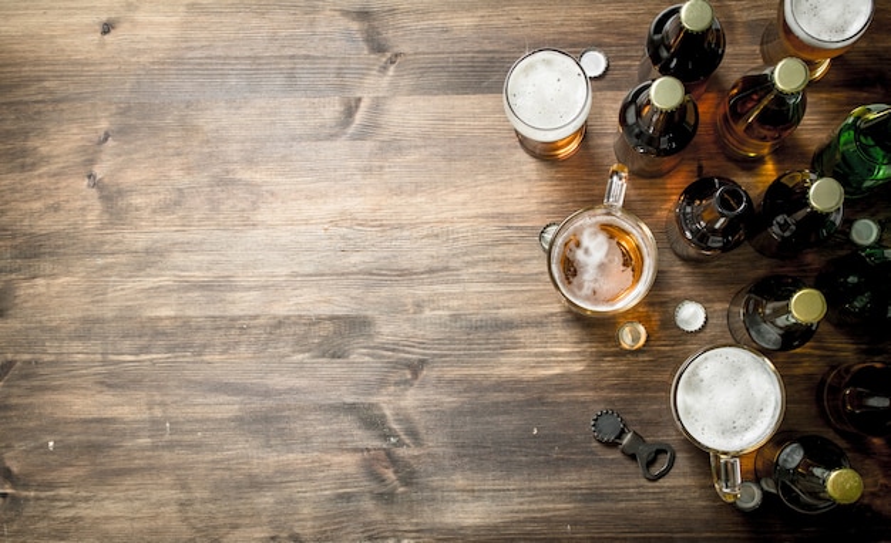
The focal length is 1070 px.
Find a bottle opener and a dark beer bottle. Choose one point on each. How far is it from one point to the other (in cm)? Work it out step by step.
Bottle opener: at (632, 444), depth ~ 88.8 cm
Dark beer bottle: at (807, 472), depth ~ 84.5 cm
Difference in the image plane ~ 13.2 cm
Depth difference = 88.8 - 84.5 = 4.3 cm
Total distance = sqrt(difference in the image plane**2 + depth difference**2) = sqrt(13.2**2 + 4.3**2) = 13.9 cm
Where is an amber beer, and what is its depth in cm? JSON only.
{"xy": [548, 103], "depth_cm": 88.8}
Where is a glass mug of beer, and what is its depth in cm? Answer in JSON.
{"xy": [728, 408], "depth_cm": 85.9}
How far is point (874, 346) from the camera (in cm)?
89.1
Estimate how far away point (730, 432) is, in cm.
85.6
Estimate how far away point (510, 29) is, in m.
0.936
